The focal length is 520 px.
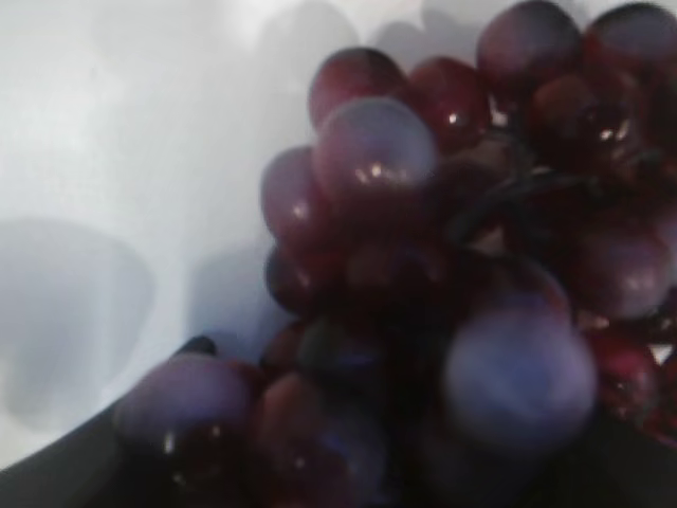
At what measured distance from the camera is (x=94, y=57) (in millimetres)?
104

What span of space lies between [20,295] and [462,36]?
109 millimetres

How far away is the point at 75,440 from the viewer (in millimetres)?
78

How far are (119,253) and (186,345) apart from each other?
2.4cm

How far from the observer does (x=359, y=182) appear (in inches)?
3.24

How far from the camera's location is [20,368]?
112mm

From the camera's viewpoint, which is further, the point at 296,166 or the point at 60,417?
the point at 60,417

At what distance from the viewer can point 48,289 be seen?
11.0 cm

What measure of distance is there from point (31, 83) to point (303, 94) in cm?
5.3

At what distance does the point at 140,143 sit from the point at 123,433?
0.057 meters

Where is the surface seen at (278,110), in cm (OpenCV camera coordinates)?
(-1.3, -2.7, 11.2)

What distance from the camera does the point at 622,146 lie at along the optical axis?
8.6 cm

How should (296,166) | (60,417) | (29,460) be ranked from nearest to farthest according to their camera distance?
(29,460), (296,166), (60,417)

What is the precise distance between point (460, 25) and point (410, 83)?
2.7 centimetres

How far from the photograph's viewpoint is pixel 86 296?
112mm

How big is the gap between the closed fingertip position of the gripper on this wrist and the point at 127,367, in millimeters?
49

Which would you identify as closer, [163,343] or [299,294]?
[299,294]

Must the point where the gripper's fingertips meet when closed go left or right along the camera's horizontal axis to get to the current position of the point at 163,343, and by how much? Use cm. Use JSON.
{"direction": "left", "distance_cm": 4.1}

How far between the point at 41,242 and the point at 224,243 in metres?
0.037

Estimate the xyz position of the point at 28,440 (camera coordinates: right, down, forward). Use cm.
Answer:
(-6.8, 4.5, 11.5)

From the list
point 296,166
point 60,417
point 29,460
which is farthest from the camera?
point 60,417

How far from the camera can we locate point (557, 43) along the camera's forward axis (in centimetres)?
9.3

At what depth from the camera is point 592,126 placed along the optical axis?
8.6 cm

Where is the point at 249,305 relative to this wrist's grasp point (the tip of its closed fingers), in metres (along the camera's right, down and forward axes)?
(-0.023, -0.016, -0.003)

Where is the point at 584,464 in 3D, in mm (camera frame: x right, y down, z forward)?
(33, 31, 71)
